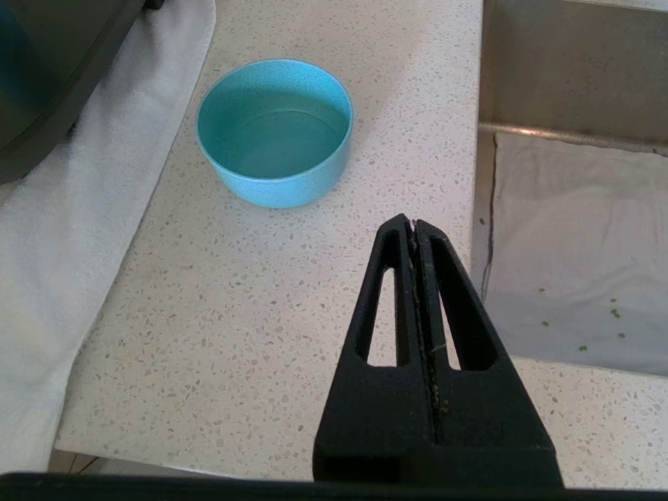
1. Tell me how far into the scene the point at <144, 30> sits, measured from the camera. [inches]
16.5 inches from the camera.
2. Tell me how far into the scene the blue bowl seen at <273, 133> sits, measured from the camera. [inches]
14.2 inches from the camera.
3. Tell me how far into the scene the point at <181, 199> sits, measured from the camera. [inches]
14.0 inches from the camera.
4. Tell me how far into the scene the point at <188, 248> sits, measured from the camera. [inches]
13.3 inches from the camera.
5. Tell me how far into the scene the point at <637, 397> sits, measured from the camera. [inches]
11.2 inches from the camera.
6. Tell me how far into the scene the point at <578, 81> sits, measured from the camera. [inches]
20.6 inches from the camera.
